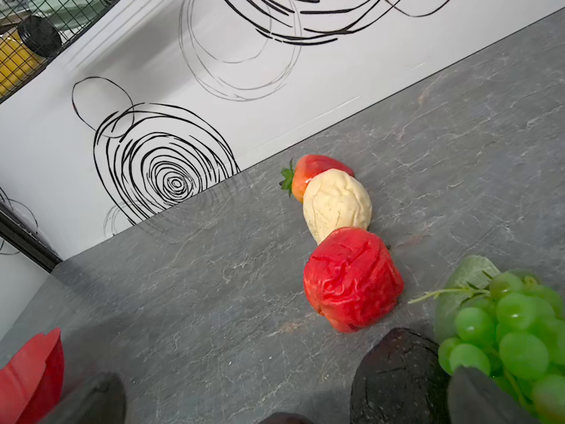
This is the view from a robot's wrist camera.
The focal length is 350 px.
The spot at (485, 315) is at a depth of 193 millimeters.
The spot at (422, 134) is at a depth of 411 millimeters.
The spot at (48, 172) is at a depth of 770 millimeters.
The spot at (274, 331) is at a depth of 340 millimeters.
